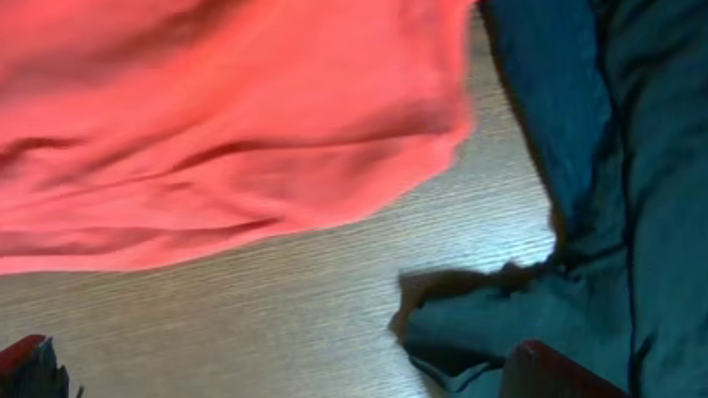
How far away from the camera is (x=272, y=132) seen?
28.3 centimetres

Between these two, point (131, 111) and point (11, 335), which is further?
point (11, 335)

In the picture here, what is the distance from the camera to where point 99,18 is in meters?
0.246

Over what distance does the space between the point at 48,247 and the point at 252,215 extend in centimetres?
10.6

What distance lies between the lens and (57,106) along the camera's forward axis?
0.246 metres

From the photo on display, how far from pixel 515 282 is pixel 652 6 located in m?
0.158

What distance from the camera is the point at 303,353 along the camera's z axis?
32.1cm

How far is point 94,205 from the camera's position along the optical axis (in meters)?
0.270

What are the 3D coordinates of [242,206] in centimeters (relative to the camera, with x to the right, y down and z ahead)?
(-5.7, 0.4, 28.8)

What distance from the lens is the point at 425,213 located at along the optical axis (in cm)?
32.0

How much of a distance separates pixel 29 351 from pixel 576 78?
0.937 feet

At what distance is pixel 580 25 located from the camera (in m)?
0.297

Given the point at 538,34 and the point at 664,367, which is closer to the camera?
the point at 538,34

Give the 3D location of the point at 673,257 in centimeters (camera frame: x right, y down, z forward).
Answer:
(16.7, 3.0, 32.7)

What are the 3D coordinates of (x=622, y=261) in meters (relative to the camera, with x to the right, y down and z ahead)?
(0.140, 0.032, 0.323)

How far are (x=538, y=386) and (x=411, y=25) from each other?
21.7cm

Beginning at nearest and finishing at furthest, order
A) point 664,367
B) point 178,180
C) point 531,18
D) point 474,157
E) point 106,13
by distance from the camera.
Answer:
point 106,13, point 178,180, point 531,18, point 474,157, point 664,367

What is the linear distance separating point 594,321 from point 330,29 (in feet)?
0.711

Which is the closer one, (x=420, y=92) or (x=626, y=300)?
(x=420, y=92)

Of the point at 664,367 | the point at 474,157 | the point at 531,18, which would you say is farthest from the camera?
the point at 664,367

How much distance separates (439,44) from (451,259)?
11.8 cm

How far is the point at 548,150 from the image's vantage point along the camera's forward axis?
314 mm

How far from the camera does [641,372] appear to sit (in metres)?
0.348
